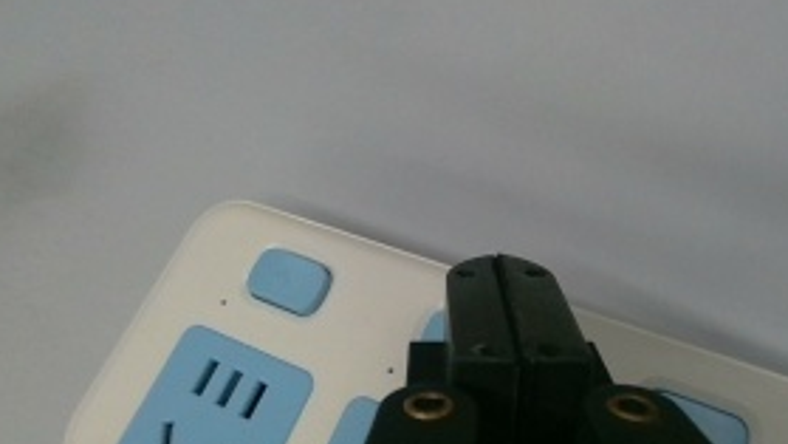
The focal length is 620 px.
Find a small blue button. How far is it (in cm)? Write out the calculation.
Location: (289, 278)
Endpoints: (279, 307), (300, 255)
Span in the image = √((300 - 279)² + (307 - 255)²) = 56 px
Actual span ≈ 1.2 cm
Depth = focal length × actual span / span in the image = 620 × 1.2 / 56 = 13.3 cm
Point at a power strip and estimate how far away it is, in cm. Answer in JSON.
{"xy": [255, 366], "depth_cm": 12.6}
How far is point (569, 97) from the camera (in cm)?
17.5
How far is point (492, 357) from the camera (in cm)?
7.4
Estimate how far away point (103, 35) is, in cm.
22.8
